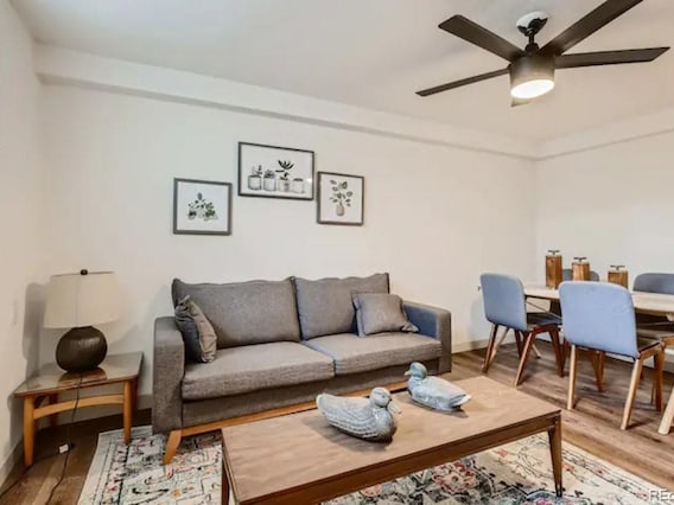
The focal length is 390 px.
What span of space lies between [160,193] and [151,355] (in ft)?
3.86

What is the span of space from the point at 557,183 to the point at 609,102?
1.34 m

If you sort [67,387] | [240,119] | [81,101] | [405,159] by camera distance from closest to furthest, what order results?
1. [67,387]
2. [81,101]
3. [240,119]
4. [405,159]

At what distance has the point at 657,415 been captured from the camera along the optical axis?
256 cm

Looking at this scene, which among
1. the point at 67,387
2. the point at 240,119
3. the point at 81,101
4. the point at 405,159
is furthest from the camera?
the point at 405,159

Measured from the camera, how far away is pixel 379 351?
2642mm

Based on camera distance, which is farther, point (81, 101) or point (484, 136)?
point (484, 136)

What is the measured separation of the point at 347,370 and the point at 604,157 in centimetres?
368

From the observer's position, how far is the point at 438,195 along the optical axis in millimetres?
4092

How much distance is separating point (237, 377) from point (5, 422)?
3.68 ft

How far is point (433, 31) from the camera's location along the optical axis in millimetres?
2223

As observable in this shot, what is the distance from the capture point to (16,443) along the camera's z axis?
208cm

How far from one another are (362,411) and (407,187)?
2.84m

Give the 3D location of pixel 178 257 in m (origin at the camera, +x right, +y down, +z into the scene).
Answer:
(-1.18, 0.04, 2.94)

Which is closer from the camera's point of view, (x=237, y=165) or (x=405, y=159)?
(x=237, y=165)

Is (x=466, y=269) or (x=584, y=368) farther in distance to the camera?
(x=466, y=269)

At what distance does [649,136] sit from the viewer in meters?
3.71

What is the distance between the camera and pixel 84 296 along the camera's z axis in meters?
2.22

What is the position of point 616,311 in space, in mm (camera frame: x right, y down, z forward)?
(1766, 371, 2415)

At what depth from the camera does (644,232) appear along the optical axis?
3.76m

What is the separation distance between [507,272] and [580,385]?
164 cm

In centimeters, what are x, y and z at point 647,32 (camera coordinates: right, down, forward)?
(177, -126, 218)

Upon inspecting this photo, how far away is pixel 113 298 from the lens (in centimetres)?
236
